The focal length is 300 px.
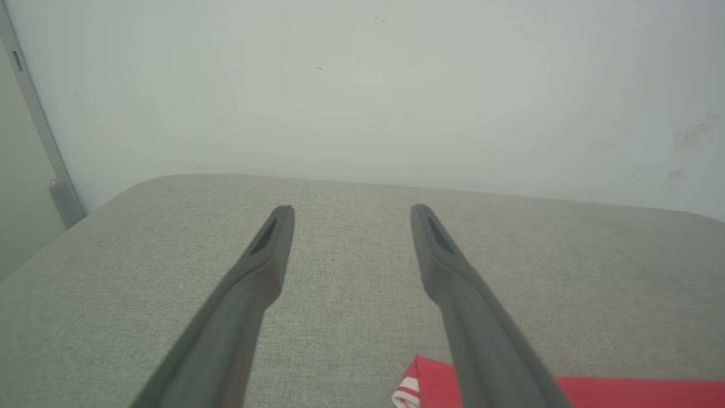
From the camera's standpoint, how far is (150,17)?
531 mm

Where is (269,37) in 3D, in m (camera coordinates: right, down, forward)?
(-0.176, -0.318, 0.548)

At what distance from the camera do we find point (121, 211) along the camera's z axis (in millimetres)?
407

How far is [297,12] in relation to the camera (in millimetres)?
525

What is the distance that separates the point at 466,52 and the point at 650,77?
1.276 ft

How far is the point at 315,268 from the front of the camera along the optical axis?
322 millimetres

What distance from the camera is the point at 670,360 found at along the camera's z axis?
258mm

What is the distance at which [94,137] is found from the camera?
0.671 meters

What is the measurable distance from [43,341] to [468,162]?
701mm

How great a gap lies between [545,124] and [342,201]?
0.487 m

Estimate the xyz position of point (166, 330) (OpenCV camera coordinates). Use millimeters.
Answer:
(-165, 107, 249)

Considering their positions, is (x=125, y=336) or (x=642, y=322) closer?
(x=125, y=336)

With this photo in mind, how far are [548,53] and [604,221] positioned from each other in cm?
33.3

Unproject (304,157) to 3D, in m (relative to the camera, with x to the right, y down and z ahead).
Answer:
(-0.133, -0.108, 0.675)

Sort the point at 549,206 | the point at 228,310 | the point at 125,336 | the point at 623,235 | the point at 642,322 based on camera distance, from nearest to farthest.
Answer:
1. the point at 228,310
2. the point at 125,336
3. the point at 642,322
4. the point at 623,235
5. the point at 549,206

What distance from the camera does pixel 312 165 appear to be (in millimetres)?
684

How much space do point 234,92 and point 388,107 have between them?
32.2 cm

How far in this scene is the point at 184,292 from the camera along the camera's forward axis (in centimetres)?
28.4

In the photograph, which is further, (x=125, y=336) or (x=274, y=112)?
(x=274, y=112)

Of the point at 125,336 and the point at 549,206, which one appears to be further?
the point at 549,206

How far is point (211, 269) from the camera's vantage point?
311 millimetres

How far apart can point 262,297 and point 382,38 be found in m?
0.580

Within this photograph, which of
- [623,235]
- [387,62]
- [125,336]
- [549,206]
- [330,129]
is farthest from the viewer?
[330,129]
